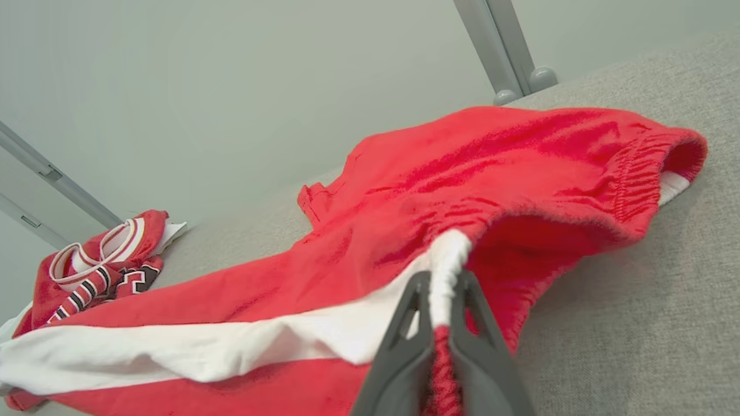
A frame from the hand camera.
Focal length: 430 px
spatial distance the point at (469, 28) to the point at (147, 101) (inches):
22.8
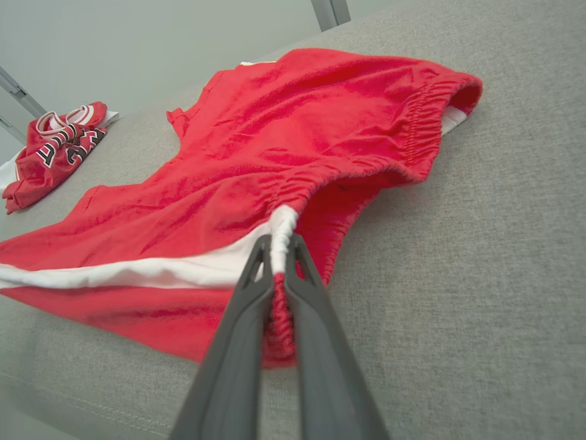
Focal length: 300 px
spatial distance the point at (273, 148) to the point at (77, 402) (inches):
9.1
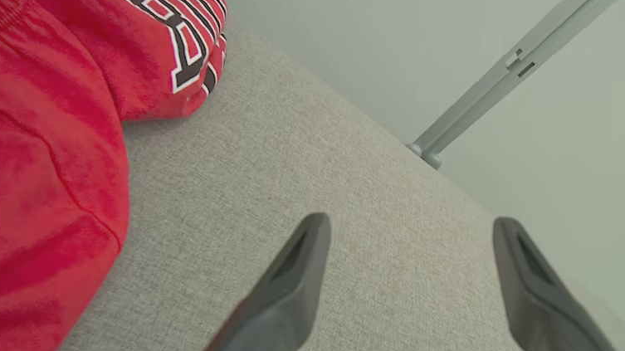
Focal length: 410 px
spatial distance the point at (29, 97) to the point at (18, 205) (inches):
1.8
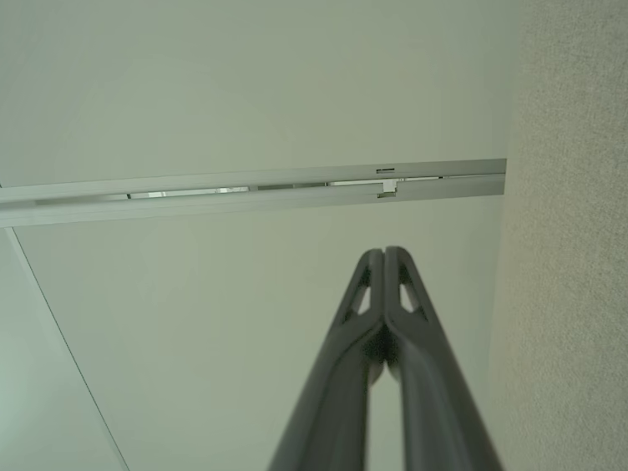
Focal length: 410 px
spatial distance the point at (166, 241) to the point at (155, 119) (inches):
7.9
